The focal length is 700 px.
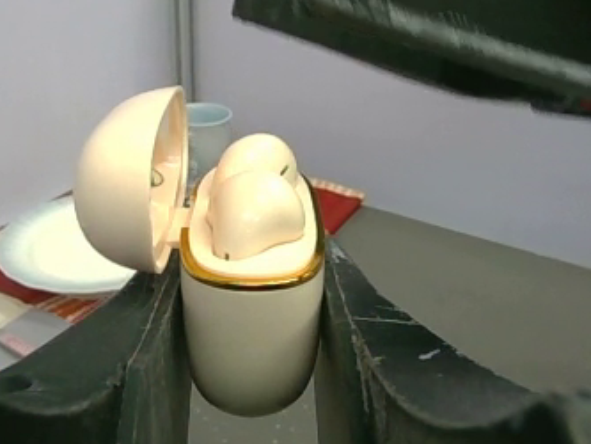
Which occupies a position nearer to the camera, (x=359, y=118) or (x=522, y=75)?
(x=522, y=75)

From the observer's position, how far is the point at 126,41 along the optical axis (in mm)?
921

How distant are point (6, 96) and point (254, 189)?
76.0cm

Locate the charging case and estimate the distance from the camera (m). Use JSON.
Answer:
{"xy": [249, 341], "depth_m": 0.107}

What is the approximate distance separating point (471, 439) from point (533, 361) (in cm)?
62.5

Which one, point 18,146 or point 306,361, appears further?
point 18,146

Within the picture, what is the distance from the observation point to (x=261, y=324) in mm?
106

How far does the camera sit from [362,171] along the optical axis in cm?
93.5

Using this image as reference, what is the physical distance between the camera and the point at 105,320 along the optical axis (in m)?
0.099

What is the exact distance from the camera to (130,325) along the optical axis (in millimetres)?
96

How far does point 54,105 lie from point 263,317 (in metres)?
0.812

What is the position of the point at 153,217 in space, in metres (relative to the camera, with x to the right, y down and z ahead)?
(-0.023, -0.001, 0.112)

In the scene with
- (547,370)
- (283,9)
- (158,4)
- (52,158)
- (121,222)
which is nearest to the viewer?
(121,222)

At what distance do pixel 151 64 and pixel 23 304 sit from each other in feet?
1.444

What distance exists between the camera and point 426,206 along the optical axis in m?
0.905

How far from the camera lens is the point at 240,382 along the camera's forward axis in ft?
0.364

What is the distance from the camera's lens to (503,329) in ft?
2.197

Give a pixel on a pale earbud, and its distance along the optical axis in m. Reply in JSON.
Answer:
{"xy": [251, 203], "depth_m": 0.108}

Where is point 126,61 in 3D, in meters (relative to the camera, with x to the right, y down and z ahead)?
(-0.233, -0.222, 0.931)
